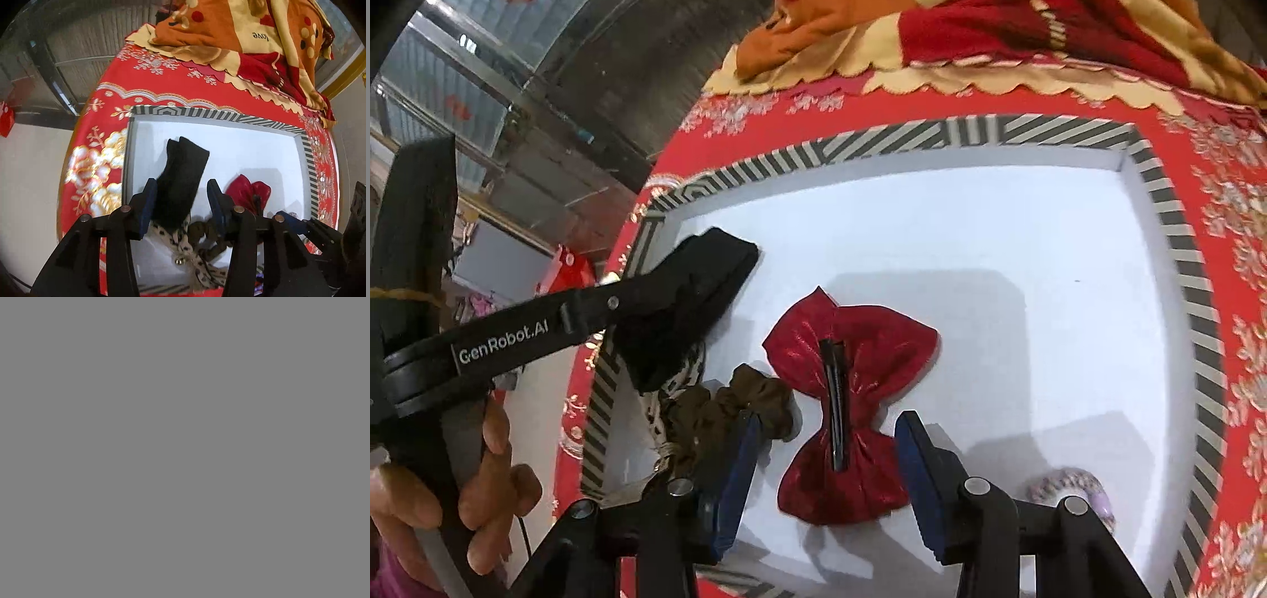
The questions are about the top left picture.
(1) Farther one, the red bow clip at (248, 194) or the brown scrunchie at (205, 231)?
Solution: red bow clip
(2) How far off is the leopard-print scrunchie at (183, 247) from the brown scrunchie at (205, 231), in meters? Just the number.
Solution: 0.031
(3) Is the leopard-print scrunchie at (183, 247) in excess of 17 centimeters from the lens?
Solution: No.
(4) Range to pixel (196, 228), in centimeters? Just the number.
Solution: 14.1
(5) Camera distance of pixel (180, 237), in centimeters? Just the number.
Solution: 13.2
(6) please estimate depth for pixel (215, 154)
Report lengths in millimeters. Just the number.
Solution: 193
